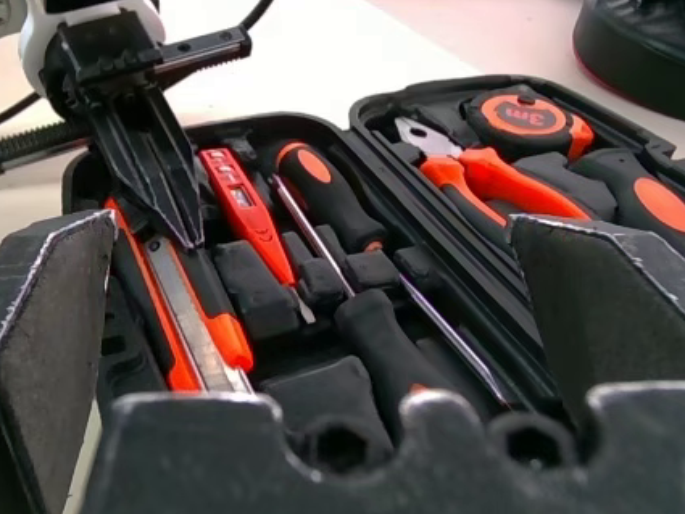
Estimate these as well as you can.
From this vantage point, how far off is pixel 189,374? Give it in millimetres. 204 millimetres.
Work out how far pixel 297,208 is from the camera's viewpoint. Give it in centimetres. Estimated at 28.2 centimetres.
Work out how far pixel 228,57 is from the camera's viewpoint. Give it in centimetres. Maybe 27.4 centimetres.
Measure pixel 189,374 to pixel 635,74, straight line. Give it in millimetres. 372 millimetres or so.
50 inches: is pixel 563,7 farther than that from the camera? no
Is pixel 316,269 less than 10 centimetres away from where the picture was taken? no
